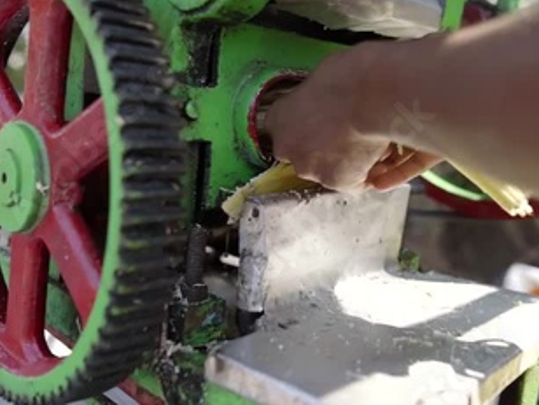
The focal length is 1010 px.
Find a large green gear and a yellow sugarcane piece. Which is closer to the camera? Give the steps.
Large green gear: pixel (128, 177), depth ≈ 77.4 cm
Yellow sugarcane piece: pixel (266, 186), depth ≈ 92.9 cm
Comparison: 77.4 < 92.9
Closer: large green gear
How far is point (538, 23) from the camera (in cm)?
66.8
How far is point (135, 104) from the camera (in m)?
0.78
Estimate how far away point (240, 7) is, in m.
0.87
